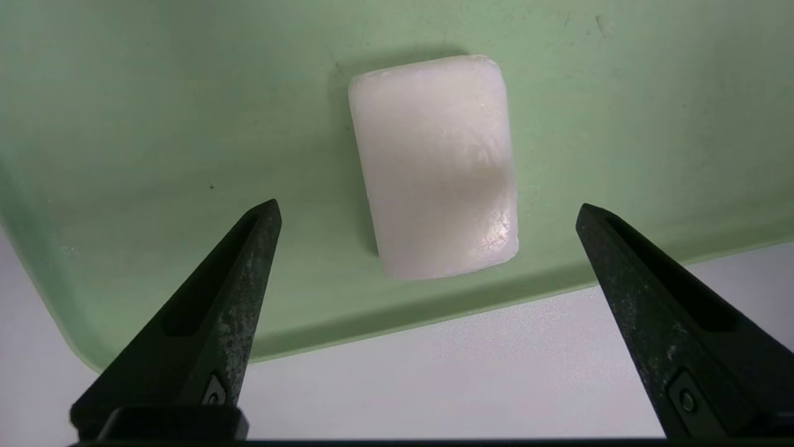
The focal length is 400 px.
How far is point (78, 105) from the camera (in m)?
0.171
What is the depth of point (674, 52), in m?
0.172
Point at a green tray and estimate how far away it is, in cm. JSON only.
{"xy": [175, 113], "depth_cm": 17.3}
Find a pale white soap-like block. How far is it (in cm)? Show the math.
Location: (428, 106)
Opposite edges: (421, 62), (459, 274)
Apparent size = √((459 − 421)² + (274 − 62)²) = 215 px
True size ≈ 8.5 cm
Distance = focal length × true size / apparent size = 400 × 8.5 / 215 = 15.8 cm
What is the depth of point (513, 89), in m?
0.175
